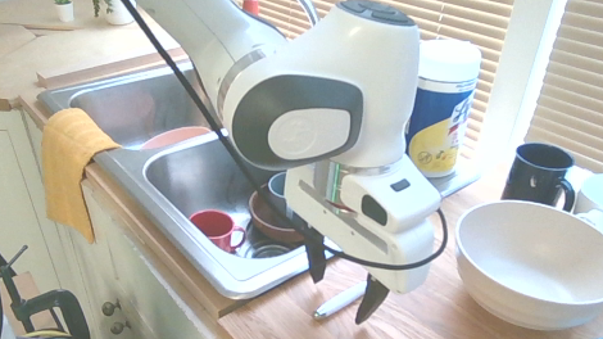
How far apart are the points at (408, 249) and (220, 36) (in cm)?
26.0
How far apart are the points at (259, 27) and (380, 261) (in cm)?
25.2
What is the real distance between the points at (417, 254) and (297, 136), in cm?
16.9
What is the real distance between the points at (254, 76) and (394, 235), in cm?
19.1
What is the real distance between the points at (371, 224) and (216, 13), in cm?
23.9
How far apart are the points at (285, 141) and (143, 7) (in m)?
0.169
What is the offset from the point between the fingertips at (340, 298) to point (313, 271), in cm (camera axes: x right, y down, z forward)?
-3.3, -3.2, 1.1
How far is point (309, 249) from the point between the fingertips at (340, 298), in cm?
7.2
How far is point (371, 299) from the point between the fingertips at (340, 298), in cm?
7.9
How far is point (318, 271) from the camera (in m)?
0.643
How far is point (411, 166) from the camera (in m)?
0.489
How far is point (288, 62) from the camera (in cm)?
39.5
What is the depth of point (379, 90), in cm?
41.6
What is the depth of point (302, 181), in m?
0.581
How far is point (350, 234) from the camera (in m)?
0.532
